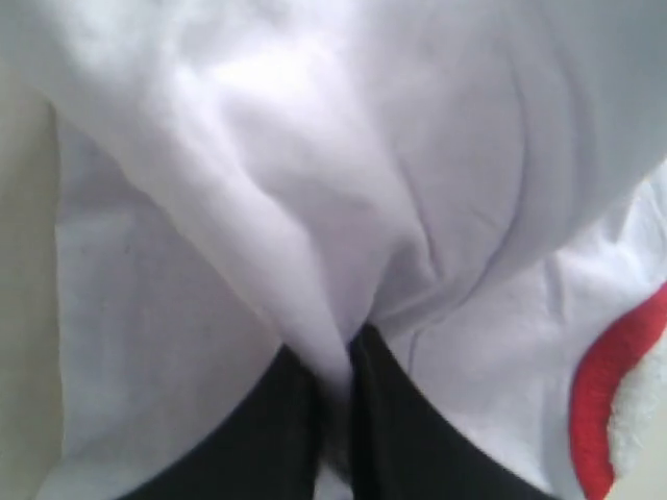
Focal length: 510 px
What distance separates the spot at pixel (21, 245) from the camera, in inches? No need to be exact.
The depth is 6 in.
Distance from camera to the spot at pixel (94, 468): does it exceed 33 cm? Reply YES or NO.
NO
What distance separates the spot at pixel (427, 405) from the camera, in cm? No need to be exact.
8 cm from the camera.
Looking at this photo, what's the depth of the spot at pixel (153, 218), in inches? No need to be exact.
Estimated at 6 in.
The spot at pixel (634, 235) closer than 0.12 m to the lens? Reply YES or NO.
NO
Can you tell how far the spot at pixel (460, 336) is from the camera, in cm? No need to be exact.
Close to 17 cm.
